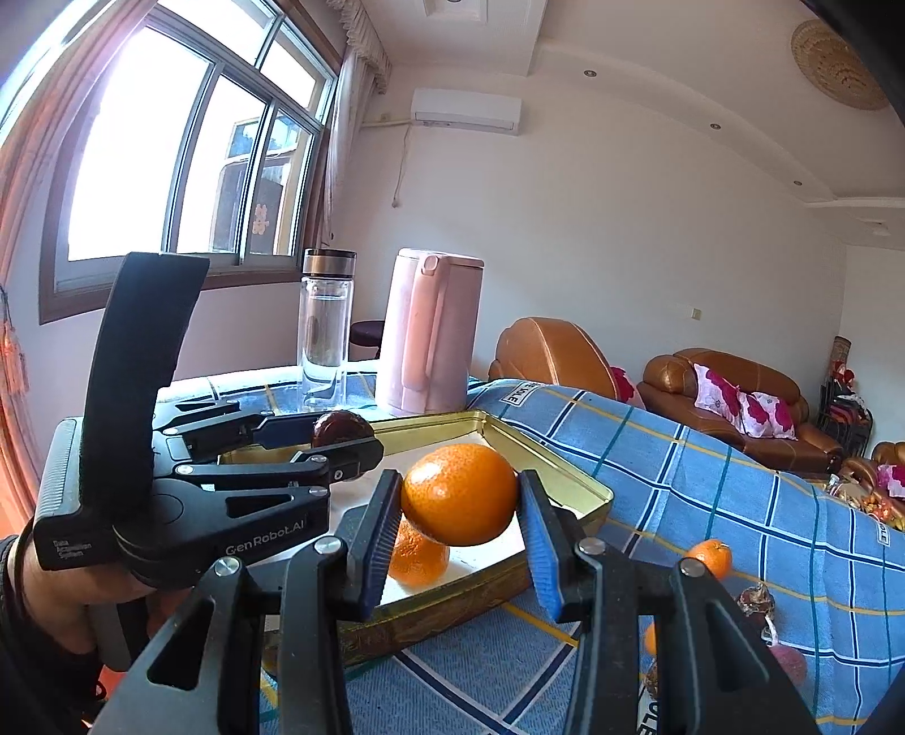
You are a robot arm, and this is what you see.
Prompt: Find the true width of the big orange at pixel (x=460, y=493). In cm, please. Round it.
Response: approx. 4 cm

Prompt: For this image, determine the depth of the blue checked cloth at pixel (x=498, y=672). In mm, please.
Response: approx. 149 mm

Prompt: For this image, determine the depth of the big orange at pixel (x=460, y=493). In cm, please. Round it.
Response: approx. 10 cm

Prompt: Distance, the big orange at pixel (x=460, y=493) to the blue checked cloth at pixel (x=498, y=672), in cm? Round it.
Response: approx. 14 cm

